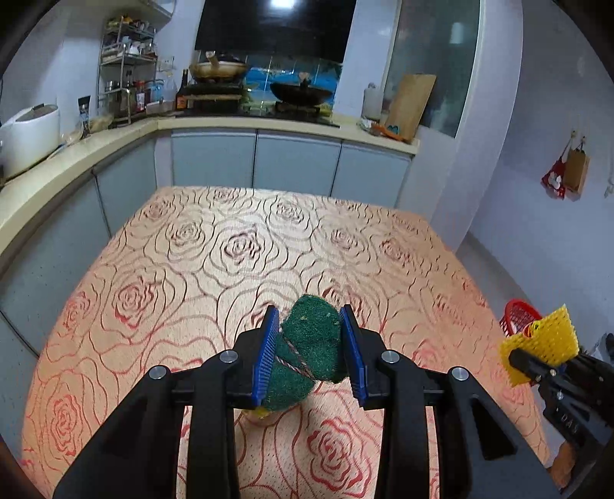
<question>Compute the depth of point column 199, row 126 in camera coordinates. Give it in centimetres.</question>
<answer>Estimated at 76.4 centimetres.</answer>
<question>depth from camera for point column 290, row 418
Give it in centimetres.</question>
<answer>Somewhere near 16.8 centimetres.</answer>
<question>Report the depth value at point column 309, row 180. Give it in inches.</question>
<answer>39.8 inches from the camera.</answer>
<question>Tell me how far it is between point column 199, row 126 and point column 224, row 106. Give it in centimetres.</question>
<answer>I get 20.6 centimetres.</answer>
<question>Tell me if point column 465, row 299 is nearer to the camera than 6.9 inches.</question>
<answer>no</answer>
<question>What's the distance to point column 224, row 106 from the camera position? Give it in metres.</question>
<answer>About 0.876 metres from the camera.</answer>
